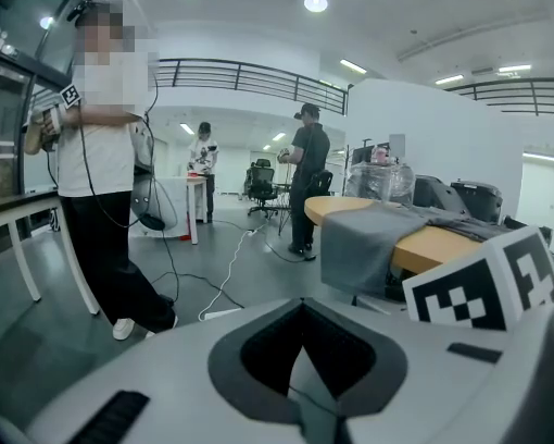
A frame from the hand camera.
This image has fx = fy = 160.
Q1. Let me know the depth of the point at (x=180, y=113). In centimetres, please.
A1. About 350.7 centimetres

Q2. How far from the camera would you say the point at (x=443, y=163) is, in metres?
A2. About 1.684 metres

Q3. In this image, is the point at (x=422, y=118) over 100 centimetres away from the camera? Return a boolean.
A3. True

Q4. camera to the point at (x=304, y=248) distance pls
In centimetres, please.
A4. About 181.6 centimetres

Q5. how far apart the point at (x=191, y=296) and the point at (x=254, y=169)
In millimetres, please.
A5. About 3007 millimetres

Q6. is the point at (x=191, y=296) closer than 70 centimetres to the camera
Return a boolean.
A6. False

